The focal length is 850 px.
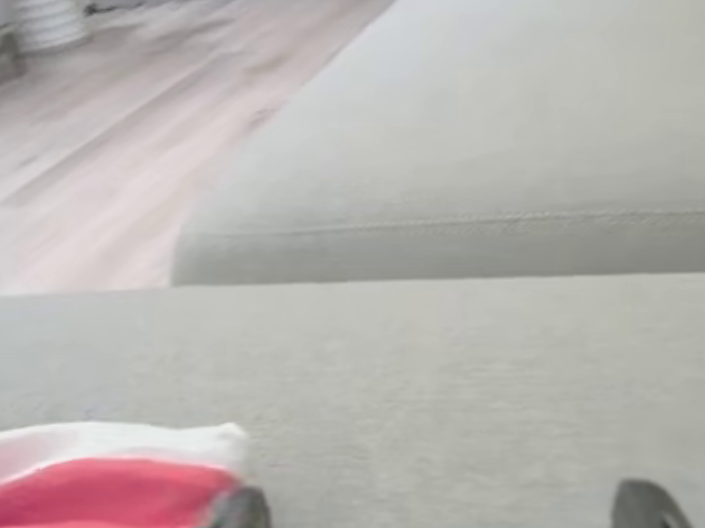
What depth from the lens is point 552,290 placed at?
0.408 metres

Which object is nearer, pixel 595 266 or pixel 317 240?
pixel 595 266

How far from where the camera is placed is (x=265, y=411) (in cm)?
34.5

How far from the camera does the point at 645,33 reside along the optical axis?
83.8cm

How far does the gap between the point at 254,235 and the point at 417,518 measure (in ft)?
1.382

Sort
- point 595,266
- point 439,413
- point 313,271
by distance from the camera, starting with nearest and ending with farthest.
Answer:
point 439,413
point 595,266
point 313,271

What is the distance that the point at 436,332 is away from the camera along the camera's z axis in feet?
1.262

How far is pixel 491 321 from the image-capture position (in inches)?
15.17

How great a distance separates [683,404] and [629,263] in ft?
0.944

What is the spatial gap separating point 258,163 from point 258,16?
9.468 ft

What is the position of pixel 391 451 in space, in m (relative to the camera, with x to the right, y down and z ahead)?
(0.014, 0.067, 0.302)

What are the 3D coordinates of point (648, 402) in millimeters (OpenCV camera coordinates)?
(108, 50, 300)

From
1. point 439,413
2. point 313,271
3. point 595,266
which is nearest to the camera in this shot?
point 439,413

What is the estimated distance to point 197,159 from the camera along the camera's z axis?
2019 millimetres

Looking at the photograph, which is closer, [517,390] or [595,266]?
[517,390]

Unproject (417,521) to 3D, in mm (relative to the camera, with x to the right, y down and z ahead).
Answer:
(21, 83, 265)

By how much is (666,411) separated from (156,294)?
0.313m

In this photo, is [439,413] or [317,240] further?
[317,240]

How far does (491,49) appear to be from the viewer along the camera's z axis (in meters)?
0.860

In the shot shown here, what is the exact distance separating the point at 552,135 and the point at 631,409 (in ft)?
1.261

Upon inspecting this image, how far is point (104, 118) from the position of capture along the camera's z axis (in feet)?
8.254

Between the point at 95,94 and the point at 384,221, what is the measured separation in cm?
236.6

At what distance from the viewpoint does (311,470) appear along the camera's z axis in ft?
0.990
